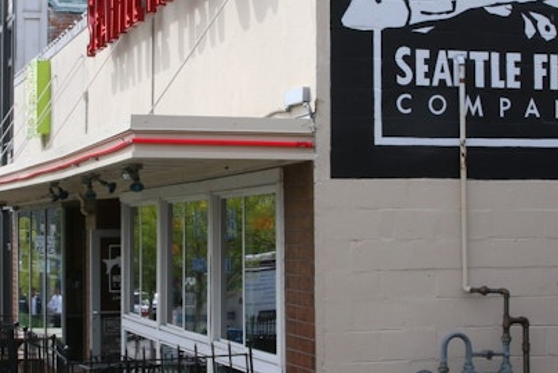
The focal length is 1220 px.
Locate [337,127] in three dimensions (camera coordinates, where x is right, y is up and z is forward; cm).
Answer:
(43, 43, 901)

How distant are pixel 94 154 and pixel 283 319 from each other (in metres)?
1.99

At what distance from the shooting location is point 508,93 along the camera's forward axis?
31.2 feet

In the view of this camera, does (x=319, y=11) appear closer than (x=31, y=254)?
Yes

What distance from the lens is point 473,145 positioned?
30.7 ft

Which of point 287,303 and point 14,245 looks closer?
point 287,303

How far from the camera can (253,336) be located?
34.1ft

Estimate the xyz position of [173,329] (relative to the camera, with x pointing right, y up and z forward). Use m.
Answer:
(-1.10, -1.49, 12.74)

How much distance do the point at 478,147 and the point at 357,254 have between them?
128 cm

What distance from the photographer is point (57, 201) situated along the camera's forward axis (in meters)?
17.5

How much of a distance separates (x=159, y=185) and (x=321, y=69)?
433 centimetres

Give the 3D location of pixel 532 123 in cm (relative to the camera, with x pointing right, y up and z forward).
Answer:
(194, 48, 955)

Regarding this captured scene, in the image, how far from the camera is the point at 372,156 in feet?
29.9

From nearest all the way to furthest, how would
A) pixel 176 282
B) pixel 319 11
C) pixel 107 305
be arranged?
pixel 319 11 < pixel 176 282 < pixel 107 305

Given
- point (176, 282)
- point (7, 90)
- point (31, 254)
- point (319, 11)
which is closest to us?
point (319, 11)

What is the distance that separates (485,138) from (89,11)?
7978mm

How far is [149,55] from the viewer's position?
13.7m

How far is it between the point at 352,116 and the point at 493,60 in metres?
1.25

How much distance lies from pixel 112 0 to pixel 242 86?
4564 millimetres

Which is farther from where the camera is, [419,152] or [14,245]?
[14,245]

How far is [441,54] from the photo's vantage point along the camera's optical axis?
30.6ft

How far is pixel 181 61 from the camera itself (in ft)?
40.7

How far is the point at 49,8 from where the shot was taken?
2430 cm
